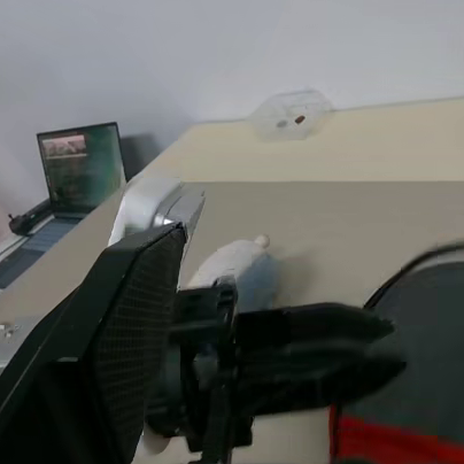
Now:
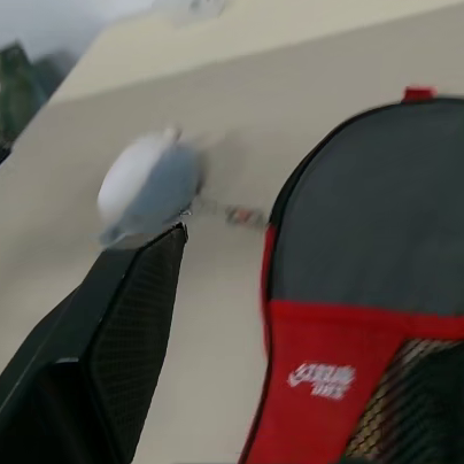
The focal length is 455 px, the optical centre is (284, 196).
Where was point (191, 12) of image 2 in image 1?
[277, 130]
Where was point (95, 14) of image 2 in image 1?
[189, 113]
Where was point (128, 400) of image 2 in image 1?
on the gripper
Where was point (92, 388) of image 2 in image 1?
on the gripper
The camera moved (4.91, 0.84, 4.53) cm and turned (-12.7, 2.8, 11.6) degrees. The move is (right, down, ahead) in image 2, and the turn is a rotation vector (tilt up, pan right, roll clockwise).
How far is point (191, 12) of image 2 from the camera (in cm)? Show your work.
Match in image 1: (277, 130)
Lens distortion: small
Corrected for the turn = (277, 130) rotated by (12.7, -2.8, -11.6) degrees = (229, 27)
Parallax in x = 229 − 191 = 38 px
Pixels from centre = 229 − 284 = -55 px
Depth = (focal length × move right − pixels from centre × move ahead) / parallax = (455 × 4.91 − (-55) × 4.53) / 38 = (2234.05 − (-249.15)) / 38 = 2483.2 / 38 = 65.3 cm
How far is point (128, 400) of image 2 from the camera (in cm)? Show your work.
Match in image 1: it moves with the camera, so can't triangulate
Depth by eye ≈ 7.1 cm
